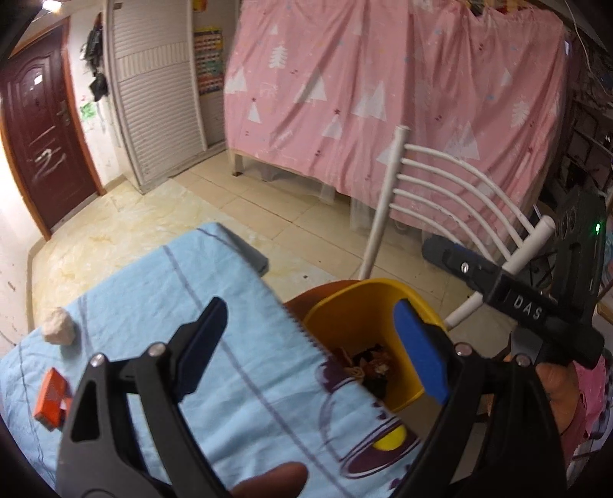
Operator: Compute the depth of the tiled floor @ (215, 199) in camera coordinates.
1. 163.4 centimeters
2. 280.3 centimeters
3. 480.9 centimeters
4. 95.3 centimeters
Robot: 1
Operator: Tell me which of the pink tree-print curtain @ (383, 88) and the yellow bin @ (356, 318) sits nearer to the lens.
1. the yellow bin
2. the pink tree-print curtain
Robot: 1
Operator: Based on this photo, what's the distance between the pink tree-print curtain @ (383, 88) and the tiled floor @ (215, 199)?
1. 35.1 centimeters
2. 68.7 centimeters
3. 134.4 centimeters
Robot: 3
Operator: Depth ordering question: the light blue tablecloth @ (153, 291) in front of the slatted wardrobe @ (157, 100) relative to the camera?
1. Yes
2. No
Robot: 1
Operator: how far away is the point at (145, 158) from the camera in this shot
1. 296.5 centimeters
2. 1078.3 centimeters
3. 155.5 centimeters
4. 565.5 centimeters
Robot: 3
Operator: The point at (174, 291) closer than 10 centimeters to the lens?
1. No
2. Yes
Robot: 1
